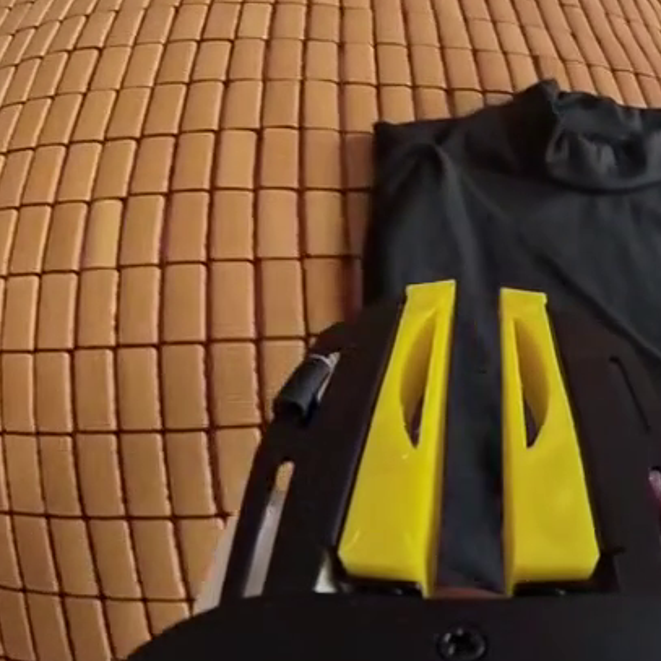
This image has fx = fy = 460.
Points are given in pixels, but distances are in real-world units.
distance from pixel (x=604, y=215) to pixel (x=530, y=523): 10.4 inches
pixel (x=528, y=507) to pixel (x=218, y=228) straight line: 8.8 inches
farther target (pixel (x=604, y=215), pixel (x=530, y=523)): Pixel (x=604, y=215)
